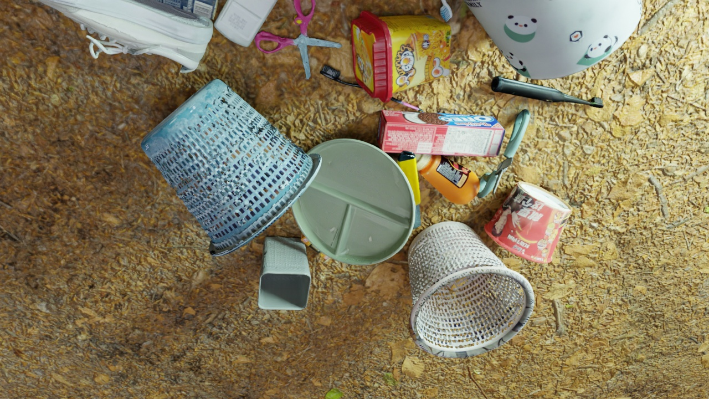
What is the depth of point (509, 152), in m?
0.876
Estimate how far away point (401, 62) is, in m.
0.691
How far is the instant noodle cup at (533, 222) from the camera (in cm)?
95.1
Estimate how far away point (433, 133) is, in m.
0.833
